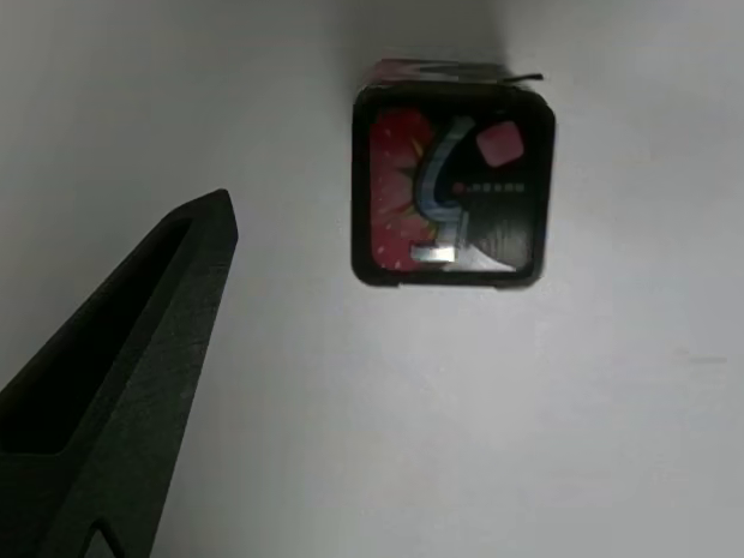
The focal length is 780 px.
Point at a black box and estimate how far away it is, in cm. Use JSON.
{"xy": [451, 183], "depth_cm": 16.2}
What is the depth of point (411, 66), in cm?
23.7
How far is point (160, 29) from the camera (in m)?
0.228
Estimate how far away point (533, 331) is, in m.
0.266
